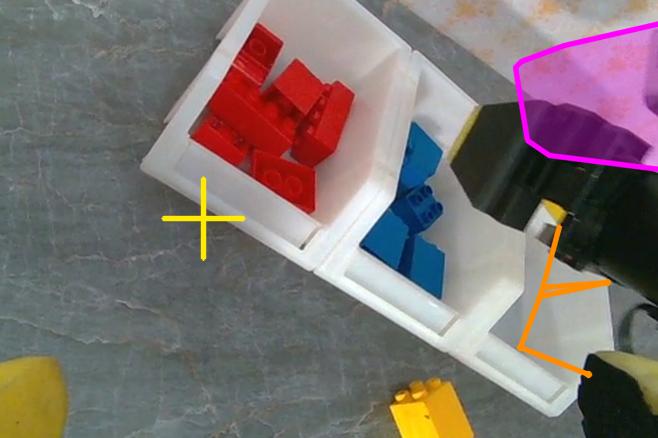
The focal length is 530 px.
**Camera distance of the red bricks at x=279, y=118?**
~35.6 centimeters

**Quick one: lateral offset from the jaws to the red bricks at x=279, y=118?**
left 2.8 centimeters

